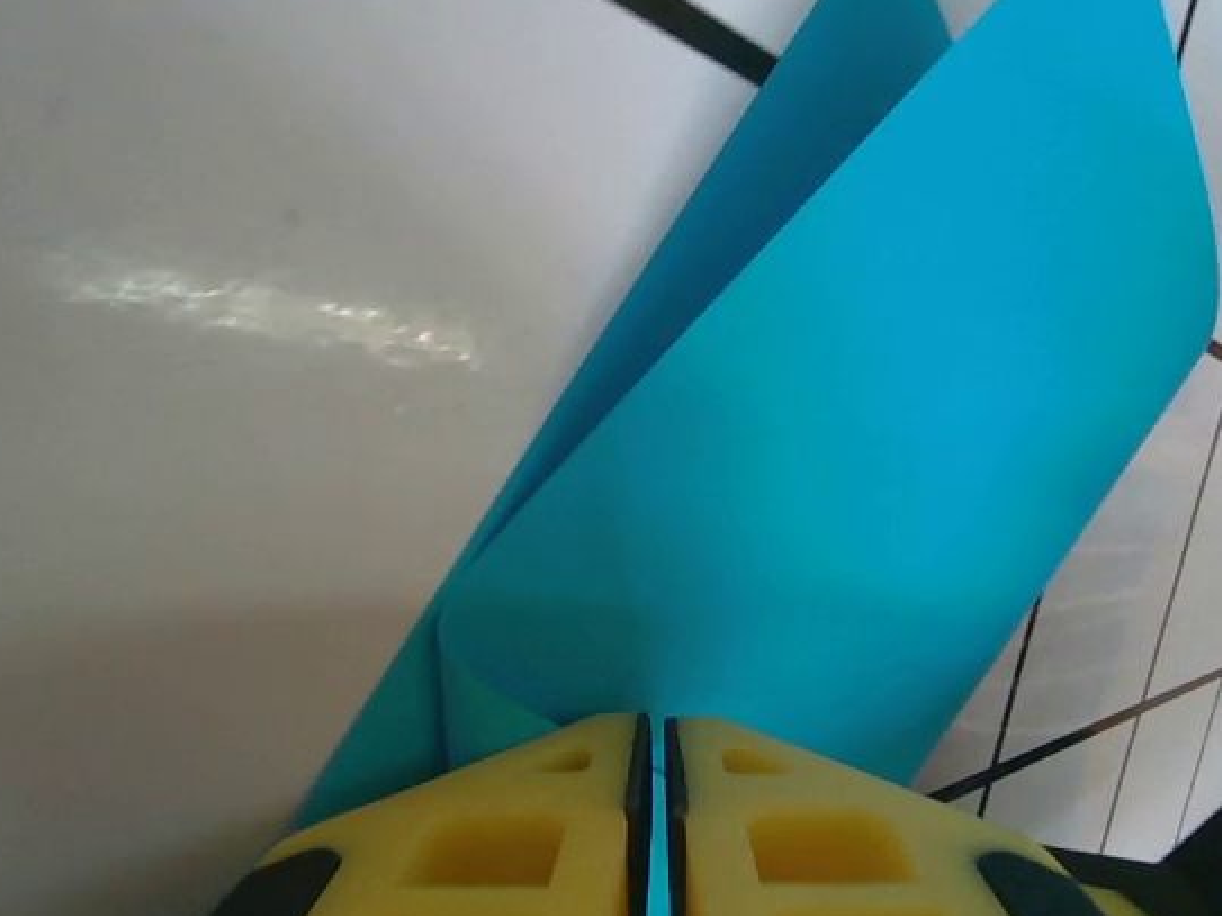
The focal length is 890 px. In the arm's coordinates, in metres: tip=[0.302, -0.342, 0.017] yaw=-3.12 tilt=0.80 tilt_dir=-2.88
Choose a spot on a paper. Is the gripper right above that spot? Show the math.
Paper: pixel (899, 403)
Where the gripper would land: (617, 729)
Error right in the image: about 0.050 m
Error up in the image: about 0.029 m
Image right, in the arm's axes = (cos(yaw), sin(yaw)) = (cos(-3.12), sin(-3.12)) = (-1.000, -0.022)
Image up, in the arm's axes = (-sin(yaw), cos(yaw)) = (0.022, -1.000)
Move = error right * image right + error up * image up = 0.050 * (-1.000, -0.022) + 0.029 * (0.022, -1.000) = (-0.049, -0.030) m
New position = tip + move = (0.302, -0.342) + (-0.049, -0.030) = (0.253, -0.372) m
Length of the move = sqrt((-0.049)^2 + (-0.030)^2) = 0.057 m
Lined up (within 0.02 m)? 0.057 >= 0.02, so no
